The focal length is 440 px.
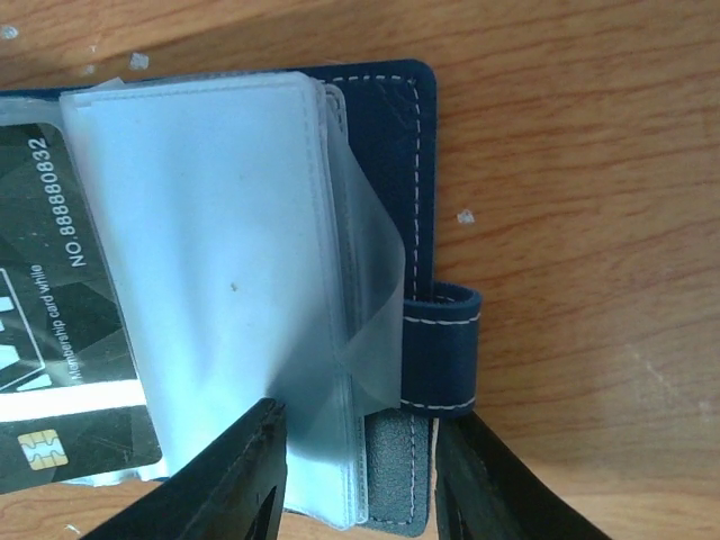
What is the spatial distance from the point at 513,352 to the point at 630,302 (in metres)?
0.023

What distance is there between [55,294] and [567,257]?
10.9 cm

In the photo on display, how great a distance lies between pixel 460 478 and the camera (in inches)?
2.89

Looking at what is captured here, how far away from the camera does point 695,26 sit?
0.067 meters

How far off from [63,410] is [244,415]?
0.202 ft

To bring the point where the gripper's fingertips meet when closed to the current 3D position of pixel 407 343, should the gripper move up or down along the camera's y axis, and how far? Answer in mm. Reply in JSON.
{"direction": "up", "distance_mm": 18}

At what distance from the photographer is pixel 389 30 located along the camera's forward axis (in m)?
0.078

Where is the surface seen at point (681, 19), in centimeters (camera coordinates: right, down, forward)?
(4.9, -3.8, 6.7)

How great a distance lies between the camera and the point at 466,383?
0.268 feet

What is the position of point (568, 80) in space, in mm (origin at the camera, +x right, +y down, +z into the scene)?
(35, -31, 73)

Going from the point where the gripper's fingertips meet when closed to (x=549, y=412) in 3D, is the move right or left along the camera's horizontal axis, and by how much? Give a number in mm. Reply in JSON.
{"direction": "right", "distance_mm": 37}

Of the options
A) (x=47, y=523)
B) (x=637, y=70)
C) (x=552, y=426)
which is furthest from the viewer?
(x=47, y=523)

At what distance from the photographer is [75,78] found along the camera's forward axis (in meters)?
0.098

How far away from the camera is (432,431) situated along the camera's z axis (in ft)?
0.298

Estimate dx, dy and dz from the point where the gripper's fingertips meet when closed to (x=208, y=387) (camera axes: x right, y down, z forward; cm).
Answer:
(-3.5, -0.6, 0.1)

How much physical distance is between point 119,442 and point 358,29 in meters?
0.110

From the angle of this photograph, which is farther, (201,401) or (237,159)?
(201,401)

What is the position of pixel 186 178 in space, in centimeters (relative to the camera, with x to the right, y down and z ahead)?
(-3.2, -1.6, 8.0)

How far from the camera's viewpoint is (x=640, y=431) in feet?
0.282

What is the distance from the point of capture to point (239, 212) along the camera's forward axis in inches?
3.13

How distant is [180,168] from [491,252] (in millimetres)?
60

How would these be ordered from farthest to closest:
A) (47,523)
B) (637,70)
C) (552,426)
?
1. (47,523)
2. (552,426)
3. (637,70)

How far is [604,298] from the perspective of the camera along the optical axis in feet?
0.266

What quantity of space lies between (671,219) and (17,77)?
141 mm

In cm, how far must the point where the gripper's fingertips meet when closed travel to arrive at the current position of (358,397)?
1.1

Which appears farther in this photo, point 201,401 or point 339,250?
point 201,401

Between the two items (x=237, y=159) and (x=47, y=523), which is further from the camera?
(x=47, y=523)
